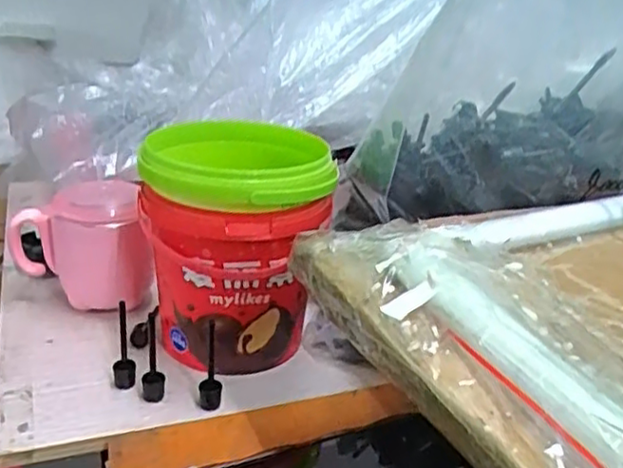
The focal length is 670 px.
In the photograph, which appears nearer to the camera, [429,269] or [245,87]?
[429,269]

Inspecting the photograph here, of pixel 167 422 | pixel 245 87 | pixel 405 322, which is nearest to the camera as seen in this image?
pixel 405 322

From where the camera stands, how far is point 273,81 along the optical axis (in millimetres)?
549

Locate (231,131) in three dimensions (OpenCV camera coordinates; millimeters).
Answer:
(-62, -79, 516)

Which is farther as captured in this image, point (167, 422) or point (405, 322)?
point (167, 422)

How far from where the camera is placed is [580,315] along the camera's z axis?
0.980ft

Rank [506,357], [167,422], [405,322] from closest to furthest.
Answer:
[506,357]
[405,322]
[167,422]

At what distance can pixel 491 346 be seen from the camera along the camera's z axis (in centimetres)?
25.4

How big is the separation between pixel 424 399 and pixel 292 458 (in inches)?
10.84

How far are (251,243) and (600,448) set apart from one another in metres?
0.26

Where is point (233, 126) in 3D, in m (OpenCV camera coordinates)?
(-0.060, -0.083, 0.515)

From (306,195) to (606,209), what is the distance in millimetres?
179

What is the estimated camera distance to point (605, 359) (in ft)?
0.86

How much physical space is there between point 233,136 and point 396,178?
147 millimetres

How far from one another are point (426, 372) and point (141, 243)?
1.011 feet

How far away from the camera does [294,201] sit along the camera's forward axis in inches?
16.73

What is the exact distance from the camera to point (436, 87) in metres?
0.50

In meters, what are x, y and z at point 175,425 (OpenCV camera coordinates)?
(-0.086, 0.120, 0.420)

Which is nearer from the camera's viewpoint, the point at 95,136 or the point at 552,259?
the point at 552,259

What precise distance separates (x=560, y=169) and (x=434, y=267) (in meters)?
0.18

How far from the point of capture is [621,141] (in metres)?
0.45

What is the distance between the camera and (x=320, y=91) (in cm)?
55.9

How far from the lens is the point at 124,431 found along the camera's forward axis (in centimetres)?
41.5
